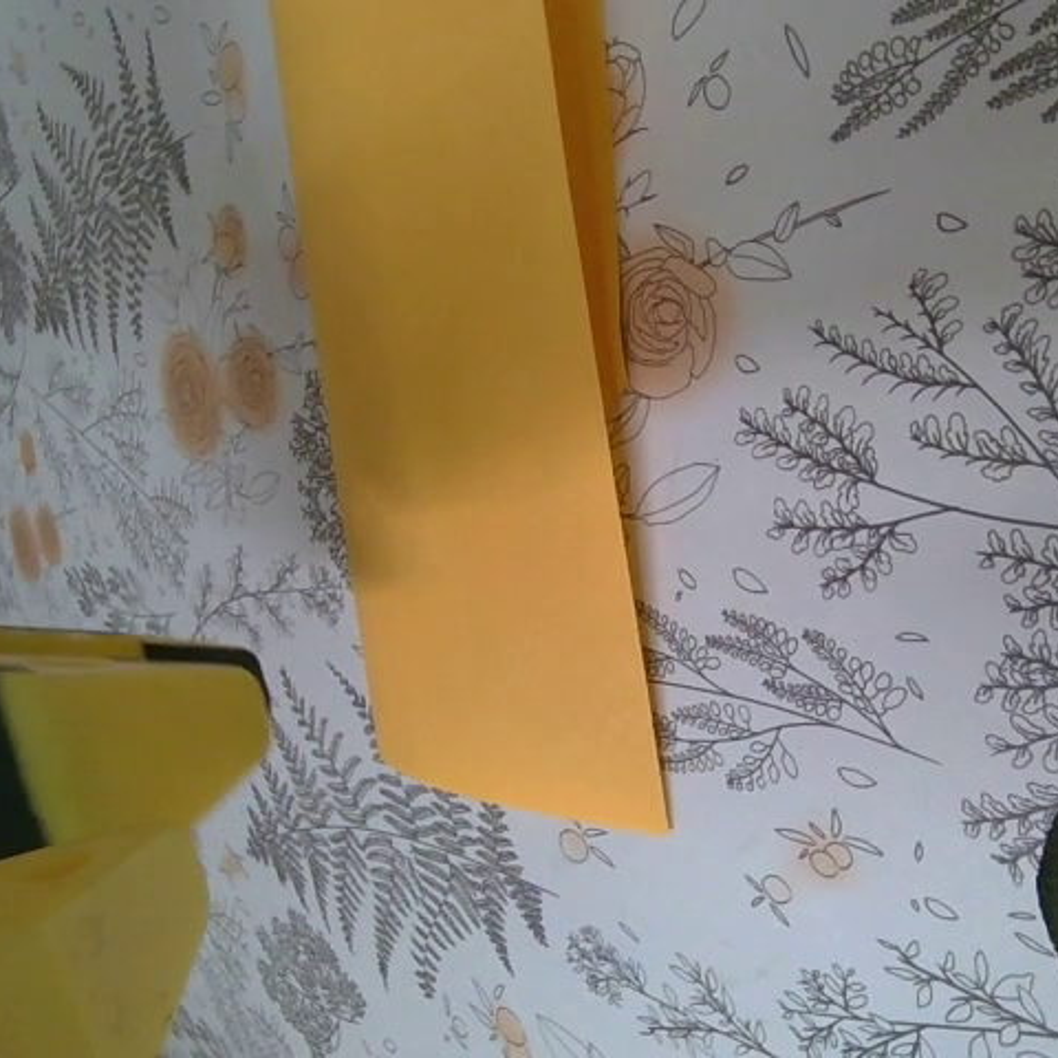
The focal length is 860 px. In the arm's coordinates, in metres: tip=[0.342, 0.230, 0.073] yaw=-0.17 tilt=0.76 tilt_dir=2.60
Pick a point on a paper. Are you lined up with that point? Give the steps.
Paper: pixel (472, 468)
Where the gripper would land if lowered vertically: (874, 695)
Error right in the image ~ -0.092 m
Error up in the image ~ 0.032 m
Image right, in the arm's axes = (cos(yaw), sin(yaw)) = (cos(-0.17), sin(-0.17)) = (0.986, -0.169)
Image up, in the arm's axes = (-sin(yaw), cos(yaw)) = (0.169, 0.986)
Move = error right * image right + error up * image up = -0.092 * (0.986, -0.169) + 0.032 * (0.169, 0.986) = (-0.085, 0.047) m
Target = tip + move = (0.342, 0.230) + (-0.085, 0.047) = (0.257, 0.277) m
Length of the move = sqrt((-0.085)**2 + 0.047**2) = 0.097 m
Lined up (within 0.02 m)? 0.097 >= 0.02, so no
